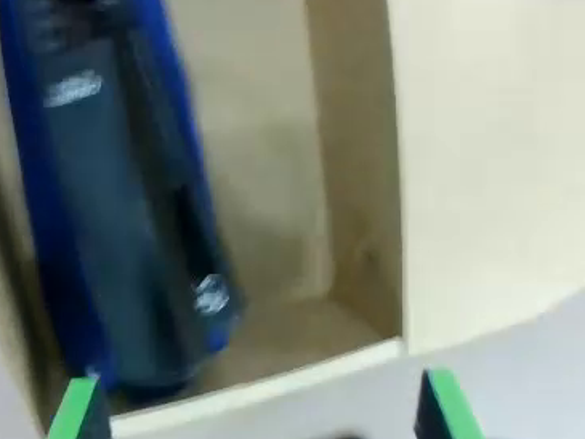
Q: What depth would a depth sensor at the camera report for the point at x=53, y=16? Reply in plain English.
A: In camera coordinates, the point at x=53, y=16 has a depth of 18.2 centimeters.
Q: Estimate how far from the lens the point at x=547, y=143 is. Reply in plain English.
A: From where the picture was taken, the point at x=547, y=143 is about 28.5 centimeters away.
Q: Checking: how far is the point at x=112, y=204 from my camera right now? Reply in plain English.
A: The point at x=112, y=204 sits 19.4 centimeters from the camera.
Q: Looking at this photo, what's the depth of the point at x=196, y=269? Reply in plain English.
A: From where the picture was taken, the point at x=196, y=269 is about 23.5 centimeters away.
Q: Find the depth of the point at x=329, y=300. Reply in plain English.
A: Looking through the camera, the point at x=329, y=300 is about 34.8 centimeters away.
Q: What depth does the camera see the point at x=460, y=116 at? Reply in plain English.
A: Relative to the camera, the point at x=460, y=116 sits at a depth of 26.0 centimeters.
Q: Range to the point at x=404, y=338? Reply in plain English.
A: Along the camera's viewing axis, the point at x=404, y=338 is 28.4 centimeters out.
